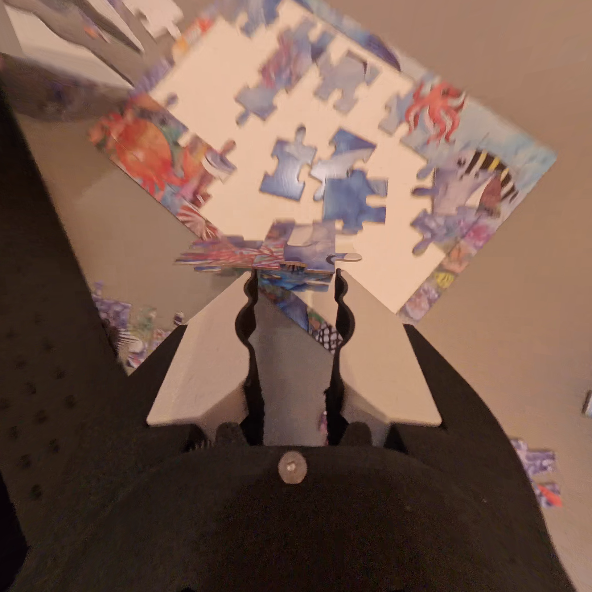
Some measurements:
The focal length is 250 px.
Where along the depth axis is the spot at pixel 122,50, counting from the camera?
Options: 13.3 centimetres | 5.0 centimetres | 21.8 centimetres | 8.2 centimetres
21.8 centimetres
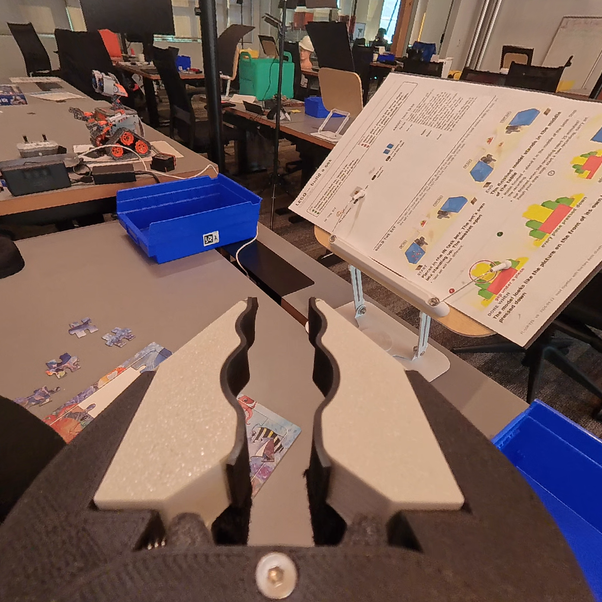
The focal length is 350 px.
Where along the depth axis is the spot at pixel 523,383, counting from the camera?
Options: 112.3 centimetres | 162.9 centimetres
162.9 centimetres
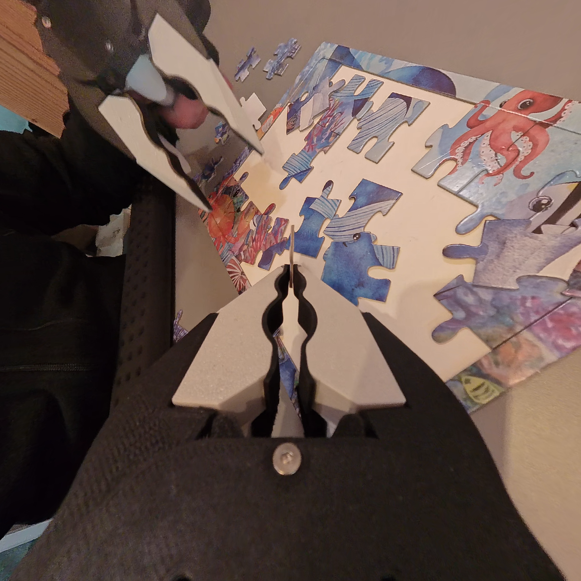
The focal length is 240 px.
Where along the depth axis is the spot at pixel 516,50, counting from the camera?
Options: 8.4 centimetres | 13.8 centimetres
13.8 centimetres
